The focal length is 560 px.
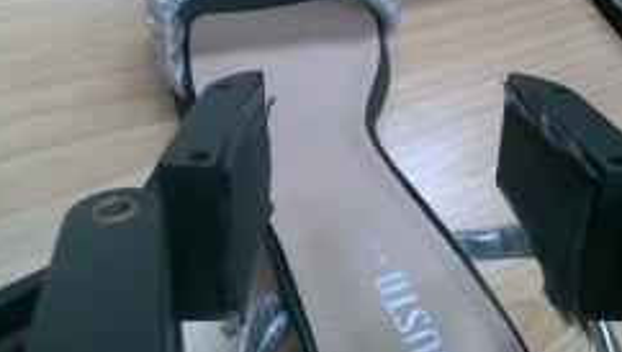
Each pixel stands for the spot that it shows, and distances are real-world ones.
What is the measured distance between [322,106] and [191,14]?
6.3cm

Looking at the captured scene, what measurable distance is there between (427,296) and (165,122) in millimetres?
115

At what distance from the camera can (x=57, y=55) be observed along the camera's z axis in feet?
0.684

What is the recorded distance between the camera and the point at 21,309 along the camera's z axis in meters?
0.070

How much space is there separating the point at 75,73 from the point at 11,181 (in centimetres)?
4.7

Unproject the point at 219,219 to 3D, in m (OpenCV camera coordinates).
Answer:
(-0.012, 0.006, 0.079)

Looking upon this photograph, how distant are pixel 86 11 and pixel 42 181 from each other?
7.6 centimetres

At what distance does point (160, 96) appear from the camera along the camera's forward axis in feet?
0.689

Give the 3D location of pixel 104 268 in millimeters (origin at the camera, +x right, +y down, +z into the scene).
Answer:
(-23, 10, 64)

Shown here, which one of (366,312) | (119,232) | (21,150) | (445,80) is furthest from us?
(445,80)

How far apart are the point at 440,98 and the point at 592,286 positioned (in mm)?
169

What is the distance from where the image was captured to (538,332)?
0.649 ft

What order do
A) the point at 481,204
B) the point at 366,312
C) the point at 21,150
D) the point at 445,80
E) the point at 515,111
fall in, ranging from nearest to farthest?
1. the point at 515,111
2. the point at 366,312
3. the point at 21,150
4. the point at 481,204
5. the point at 445,80

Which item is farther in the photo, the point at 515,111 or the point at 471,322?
the point at 471,322

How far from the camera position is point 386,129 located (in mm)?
228

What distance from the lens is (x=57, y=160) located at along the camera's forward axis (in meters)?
0.189

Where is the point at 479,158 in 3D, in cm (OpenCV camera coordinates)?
(7.1, -0.8, 23.1)

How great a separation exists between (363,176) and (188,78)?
0.074 meters

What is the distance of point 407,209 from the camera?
161mm

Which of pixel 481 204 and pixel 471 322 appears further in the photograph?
pixel 481 204

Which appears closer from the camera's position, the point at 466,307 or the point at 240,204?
the point at 240,204

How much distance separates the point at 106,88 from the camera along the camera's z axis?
0.677 ft

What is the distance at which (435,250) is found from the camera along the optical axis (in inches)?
5.96
